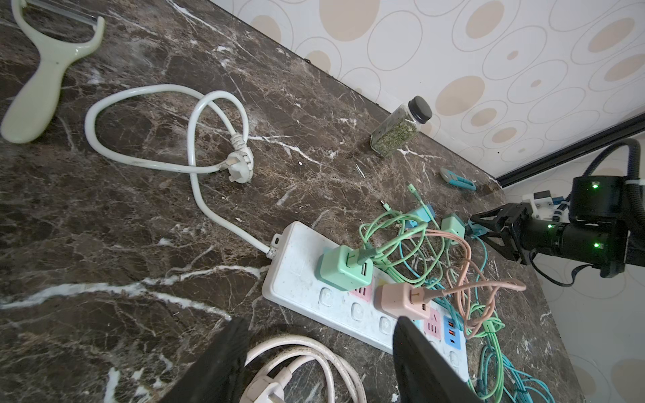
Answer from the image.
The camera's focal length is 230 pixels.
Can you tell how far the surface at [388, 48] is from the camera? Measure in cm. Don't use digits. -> Forty-five centimetres
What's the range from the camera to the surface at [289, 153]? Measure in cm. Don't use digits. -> Thirty-two centimetres
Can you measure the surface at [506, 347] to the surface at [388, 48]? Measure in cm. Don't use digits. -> Fifty-nine centimetres
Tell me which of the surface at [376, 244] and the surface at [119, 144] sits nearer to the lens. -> The surface at [119, 144]
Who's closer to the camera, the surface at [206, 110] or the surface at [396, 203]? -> The surface at [206, 110]
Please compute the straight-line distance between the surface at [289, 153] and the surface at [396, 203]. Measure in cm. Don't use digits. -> Twenty-one centimetres
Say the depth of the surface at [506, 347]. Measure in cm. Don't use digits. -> Forty-three centimetres
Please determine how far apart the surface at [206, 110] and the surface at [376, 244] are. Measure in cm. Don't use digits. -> Twenty-nine centimetres
